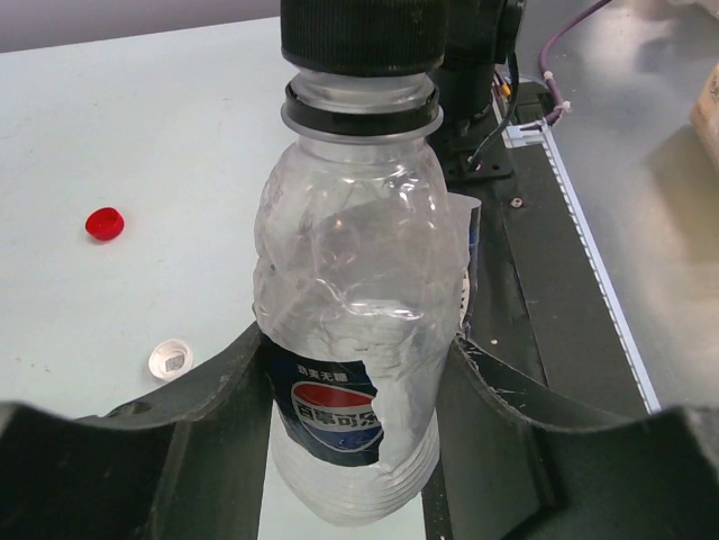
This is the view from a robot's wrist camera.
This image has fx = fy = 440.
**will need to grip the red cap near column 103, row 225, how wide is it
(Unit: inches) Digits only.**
1.2

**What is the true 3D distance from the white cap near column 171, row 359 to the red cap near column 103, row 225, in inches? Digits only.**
6.3

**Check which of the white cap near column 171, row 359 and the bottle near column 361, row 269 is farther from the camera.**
white cap

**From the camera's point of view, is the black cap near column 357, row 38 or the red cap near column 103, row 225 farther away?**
red cap

